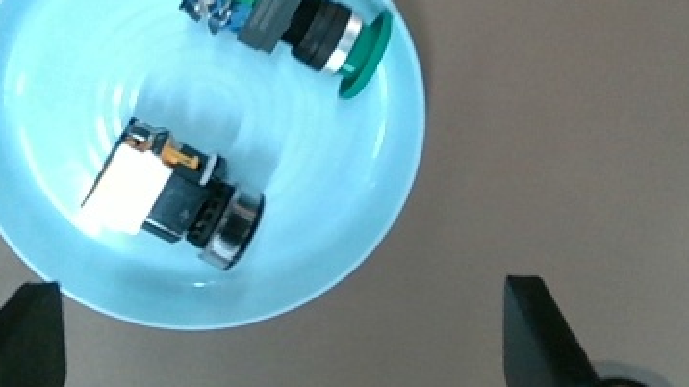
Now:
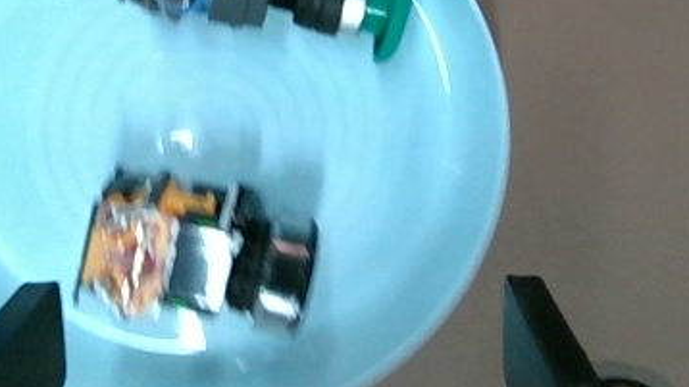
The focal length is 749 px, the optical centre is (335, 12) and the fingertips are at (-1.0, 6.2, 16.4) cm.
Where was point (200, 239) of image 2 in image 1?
[182, 186]
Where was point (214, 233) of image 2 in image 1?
[193, 185]
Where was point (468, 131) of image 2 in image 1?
[388, 161]
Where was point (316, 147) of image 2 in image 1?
[278, 142]
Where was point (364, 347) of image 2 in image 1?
[272, 291]
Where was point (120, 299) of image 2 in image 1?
[113, 215]
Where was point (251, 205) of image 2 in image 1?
[222, 171]
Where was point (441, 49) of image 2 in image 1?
[386, 99]
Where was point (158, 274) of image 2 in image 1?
[145, 203]
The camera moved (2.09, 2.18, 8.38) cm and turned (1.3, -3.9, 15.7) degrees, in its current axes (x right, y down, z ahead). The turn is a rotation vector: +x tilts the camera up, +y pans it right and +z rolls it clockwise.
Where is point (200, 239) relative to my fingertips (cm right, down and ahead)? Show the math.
Match in image 1: (182, 186)
Lens distortion: small
Without the rotation = (182, 186) rotated by (-1.3, 3.9, -15.7) degrees = (288, 230)
Disparity in x = 288 - 200 = 88 px
Pixels from centre = 288 - 335 = -47 px
Depth = (focal length × move right - pixels from centre × move ahead) / disparity = (749 × 2.09 - (-47) × 8.38) / 88 = (1565.41 - (-393.86)) / 88 = 1959.27 / 88 = 22.3 cm
Right of the camera = (x - centre x) × depth / focal length = (200 - 335) × 22.3 / 749 = -4.0 cm
Down from the camera = (y - centre y) × depth / focal length = (239 - 12) × 22.3 / 749 = 6.8 cm
Offset = (right, down, depth) - fingertips = (-4.0, 6.8, 22.3) - (-1.0, 6.2, 16.4) = (-3.0, 0.6, 5.9) cm
Between the fingers? no
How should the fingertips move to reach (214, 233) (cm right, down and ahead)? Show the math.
Match in image 1: (193, 185)
Lens distortion: small
Without the rotation = (193, 185) rotated by (-1.3, 3.9, -15.7) degrees = (298, 226)
Disparity in x = 298 - 214 = 84 px
Pixels from centre = 298 - 335 = -37 px
Depth = (focal length × move right - pixels from centre × move ahead) / disparity = (749 × 2.09 - (-37) × 8.38) / 84 = (1565.41 - (-310.06)) / 84 = 1875.47 / 84 = 22.3 cm
Right of the camera = (x - centre x) × depth / focal length = (214 - 335) × 22.3 / 749 = -3.6 cm
Down from the camera = (y - centre y) × depth / focal length = (233 - 12) × 22.3 / 749 = 6.6 cm
Offset = (right, down, depth) - fingertips = (-3.6, 6.6, 22.3) - (-1.0, 6.2, 16.4) = (-2.6, 0.4, 5.9) cm
Between the fingers? no
